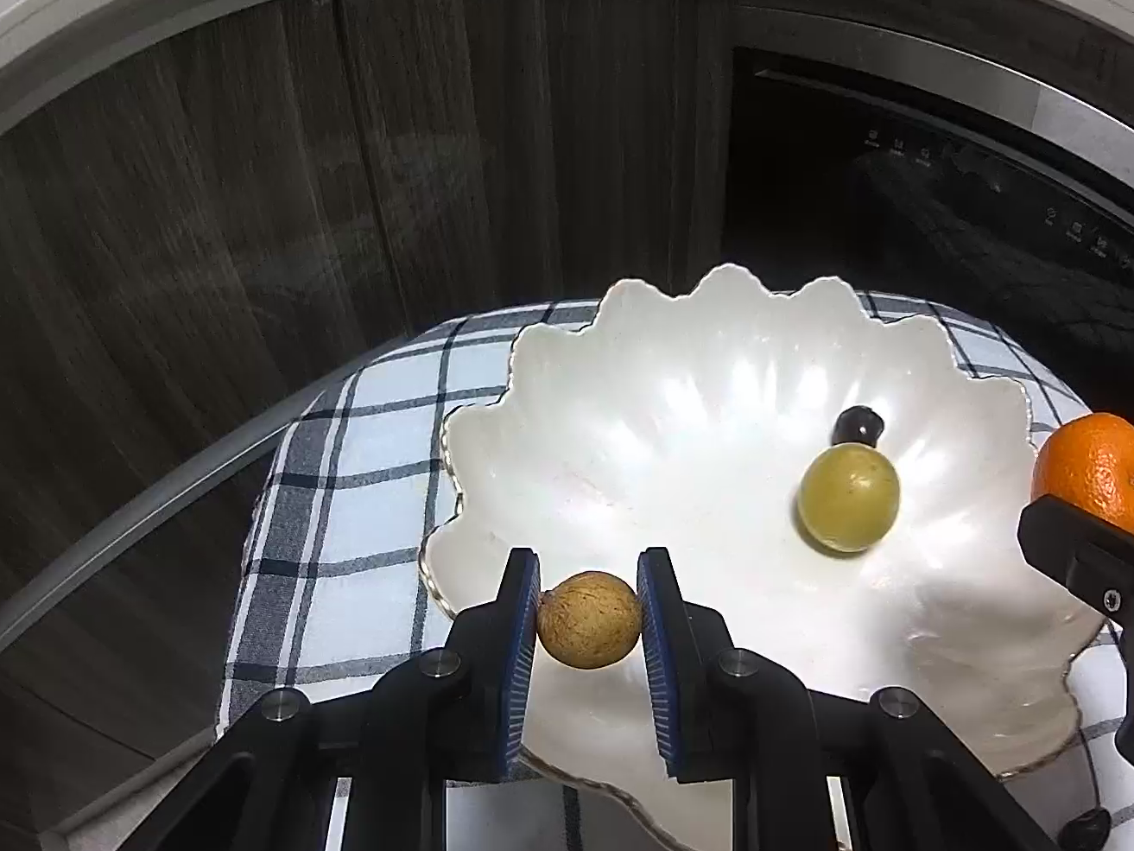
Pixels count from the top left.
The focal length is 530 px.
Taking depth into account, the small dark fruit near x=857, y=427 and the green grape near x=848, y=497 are 0.06 m apart.
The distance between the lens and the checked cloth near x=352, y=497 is 0.26 m.
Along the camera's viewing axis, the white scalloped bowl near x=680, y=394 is 0.28 m out.
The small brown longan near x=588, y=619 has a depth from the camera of 0.10 m.
